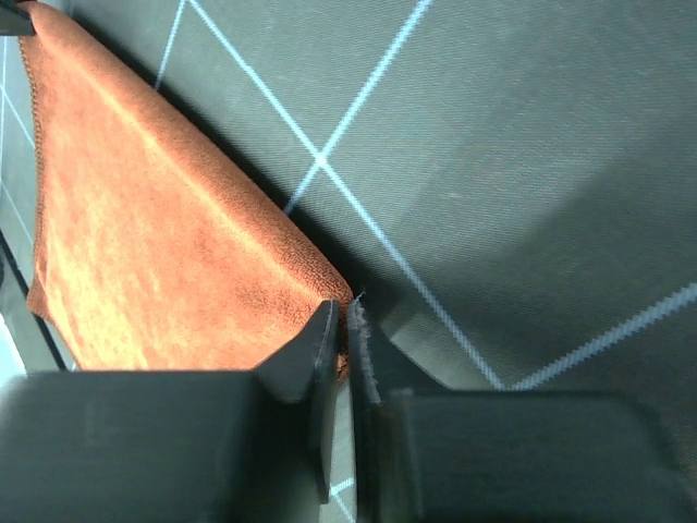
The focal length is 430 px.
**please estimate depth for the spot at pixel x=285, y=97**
17 cm

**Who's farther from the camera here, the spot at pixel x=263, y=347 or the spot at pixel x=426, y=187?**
the spot at pixel x=263, y=347

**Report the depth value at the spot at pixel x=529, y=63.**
11 cm

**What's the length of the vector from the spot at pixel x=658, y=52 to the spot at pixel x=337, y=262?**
11 cm

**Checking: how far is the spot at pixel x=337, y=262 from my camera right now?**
17 cm

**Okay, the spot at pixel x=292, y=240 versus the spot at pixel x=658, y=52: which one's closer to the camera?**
the spot at pixel x=658, y=52

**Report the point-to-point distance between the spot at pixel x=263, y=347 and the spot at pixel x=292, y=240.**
6 cm

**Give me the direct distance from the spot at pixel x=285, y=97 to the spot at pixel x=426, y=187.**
7 cm

